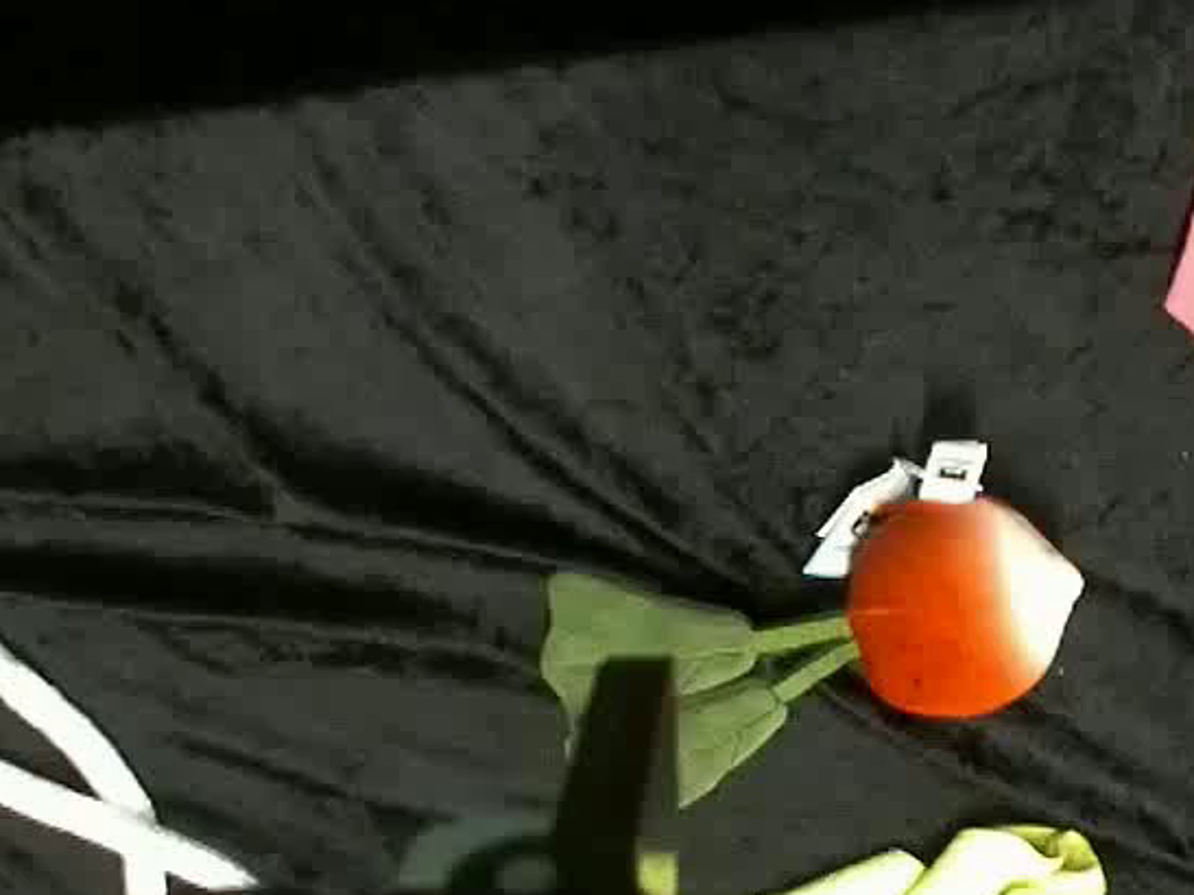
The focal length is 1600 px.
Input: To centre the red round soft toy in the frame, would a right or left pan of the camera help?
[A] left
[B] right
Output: B
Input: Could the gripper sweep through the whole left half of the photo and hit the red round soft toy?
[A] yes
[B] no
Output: B
